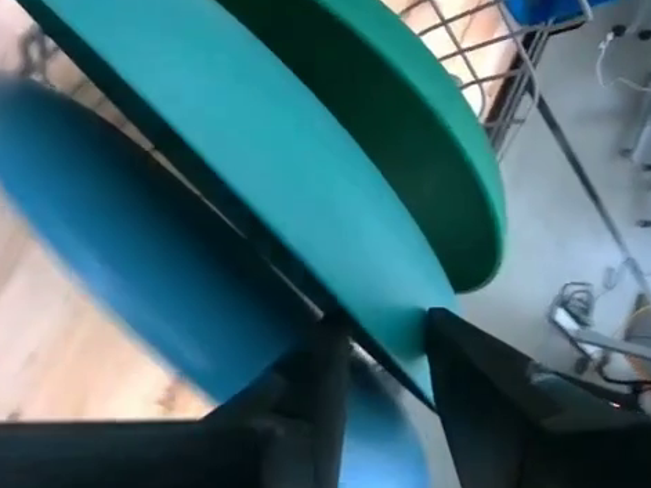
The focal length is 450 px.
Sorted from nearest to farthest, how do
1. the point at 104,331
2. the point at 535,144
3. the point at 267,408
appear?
the point at 267,408 → the point at 104,331 → the point at 535,144

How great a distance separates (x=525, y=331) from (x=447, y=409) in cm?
240.0

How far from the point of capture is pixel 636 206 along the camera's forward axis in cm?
282.8

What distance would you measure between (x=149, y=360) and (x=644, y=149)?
3.29 m

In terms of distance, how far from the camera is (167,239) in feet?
0.34

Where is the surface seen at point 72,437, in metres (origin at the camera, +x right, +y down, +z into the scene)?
(-0.020, 0.015, 0.035)

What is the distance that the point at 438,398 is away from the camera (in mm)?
90

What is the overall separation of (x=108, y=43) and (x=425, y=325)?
0.276 feet

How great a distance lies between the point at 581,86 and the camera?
2241mm

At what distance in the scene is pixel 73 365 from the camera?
34.4 centimetres

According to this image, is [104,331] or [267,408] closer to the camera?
[267,408]

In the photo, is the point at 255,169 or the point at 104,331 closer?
the point at 255,169

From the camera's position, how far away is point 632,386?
7.369ft

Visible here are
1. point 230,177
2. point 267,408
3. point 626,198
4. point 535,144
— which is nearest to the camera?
point 267,408

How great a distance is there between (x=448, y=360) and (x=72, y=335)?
33.6cm

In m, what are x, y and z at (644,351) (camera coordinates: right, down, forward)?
(1.650, 0.557, 2.231)

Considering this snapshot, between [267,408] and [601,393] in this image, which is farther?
[601,393]

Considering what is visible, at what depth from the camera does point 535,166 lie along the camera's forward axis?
209.1 cm

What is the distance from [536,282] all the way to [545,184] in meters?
0.50

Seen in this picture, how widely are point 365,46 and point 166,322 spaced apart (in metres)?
0.10

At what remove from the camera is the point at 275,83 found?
3.62 inches

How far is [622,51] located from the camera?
2453 millimetres

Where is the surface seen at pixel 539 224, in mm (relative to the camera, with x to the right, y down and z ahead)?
(1062, -96, 2172)
